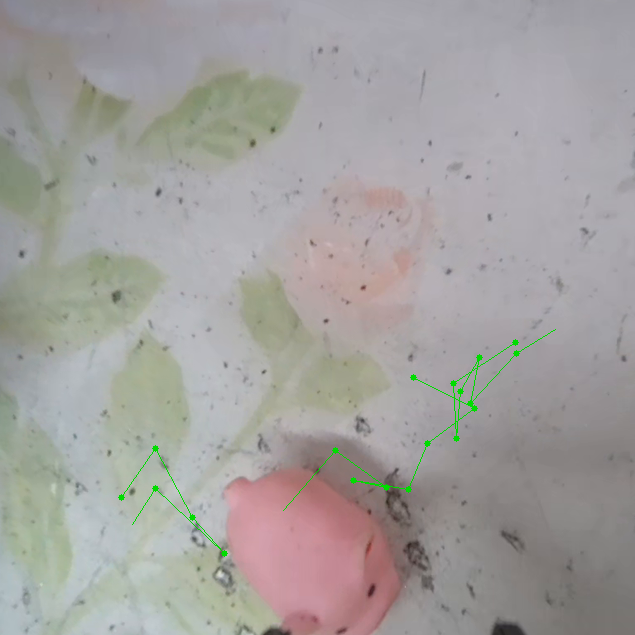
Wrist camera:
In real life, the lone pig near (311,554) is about 0.046 m long.
